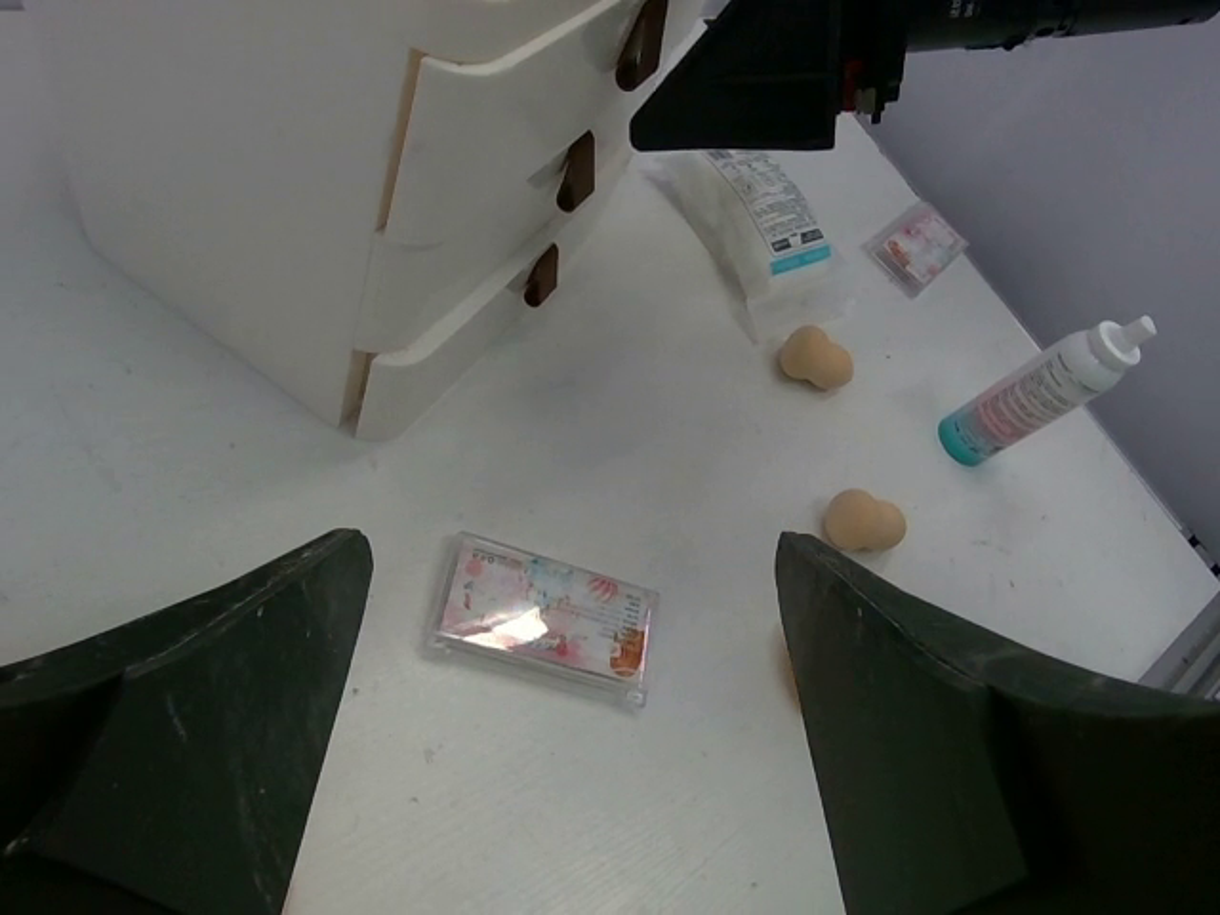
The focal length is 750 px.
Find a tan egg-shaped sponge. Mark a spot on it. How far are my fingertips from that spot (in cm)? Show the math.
Where the fingertips would meet: pixel (568, 549), depth ≈ 14.9 cm
Tan egg-shaped sponge: pixel (811, 357), depth ≈ 52.8 cm
Forward = object depth - fingertip depth = 52.8 - 14.9 = 37.9 cm
Right of the fingertips ≈ 15.7 cm
Down from the fingertips ≈ -9.2 cm
Straight-line distance = √(forward² + right² + down²) = √(37.9² + 15.7² + (-9.2)²) = 42.0 cm
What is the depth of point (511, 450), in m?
0.43
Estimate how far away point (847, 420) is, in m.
0.55
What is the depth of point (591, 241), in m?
0.54
